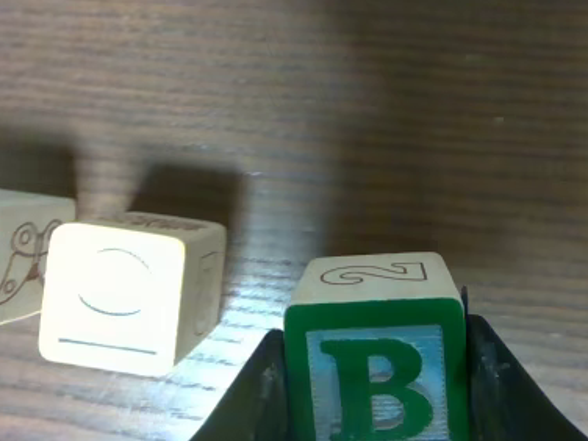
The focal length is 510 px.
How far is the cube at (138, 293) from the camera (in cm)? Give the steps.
True size ≈ 3.9 cm
Edge pixels: (47, 281), (219, 304)
Apparent size = √((219 - 47)² + (304 - 281)²) = 174 px
Depth = focal length · true size / apparent size = 510 · 3.9 / 174 = 11.4 cm
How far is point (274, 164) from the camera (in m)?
0.13
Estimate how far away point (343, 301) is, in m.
0.08
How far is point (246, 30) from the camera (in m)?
0.13
